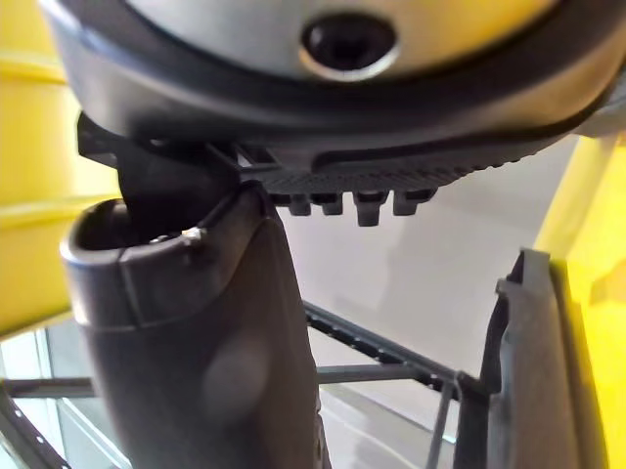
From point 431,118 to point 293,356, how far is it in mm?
63

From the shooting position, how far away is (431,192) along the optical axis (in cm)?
10.1

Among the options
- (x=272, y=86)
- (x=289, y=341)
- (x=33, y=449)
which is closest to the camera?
(x=272, y=86)

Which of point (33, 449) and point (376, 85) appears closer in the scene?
point (376, 85)

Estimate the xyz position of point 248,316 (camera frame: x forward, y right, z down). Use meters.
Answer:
(0.063, -0.015, 0.016)

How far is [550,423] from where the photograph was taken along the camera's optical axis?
5.44 inches

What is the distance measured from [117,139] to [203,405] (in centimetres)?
5.7

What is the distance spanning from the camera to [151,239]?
0.066m

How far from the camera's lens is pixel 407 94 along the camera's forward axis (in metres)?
0.052

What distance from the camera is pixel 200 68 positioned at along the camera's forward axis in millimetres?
49

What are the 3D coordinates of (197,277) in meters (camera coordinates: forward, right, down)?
(0.054, -0.022, 0.007)

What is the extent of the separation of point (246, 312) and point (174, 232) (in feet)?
0.075

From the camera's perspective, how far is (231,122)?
0.179ft

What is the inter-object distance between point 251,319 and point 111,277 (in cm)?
2.7

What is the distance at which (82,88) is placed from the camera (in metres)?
0.053

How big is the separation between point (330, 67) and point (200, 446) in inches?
3.06

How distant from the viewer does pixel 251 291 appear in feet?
0.210

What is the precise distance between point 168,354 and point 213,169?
0.124 ft

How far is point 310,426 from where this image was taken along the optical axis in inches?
3.19

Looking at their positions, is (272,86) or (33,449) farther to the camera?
(33,449)

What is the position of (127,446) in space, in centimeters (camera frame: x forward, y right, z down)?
(6.1, -4.0, 4.3)

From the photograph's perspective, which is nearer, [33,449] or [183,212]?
[183,212]

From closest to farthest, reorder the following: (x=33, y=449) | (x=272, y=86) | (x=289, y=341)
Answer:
1. (x=272, y=86)
2. (x=289, y=341)
3. (x=33, y=449)
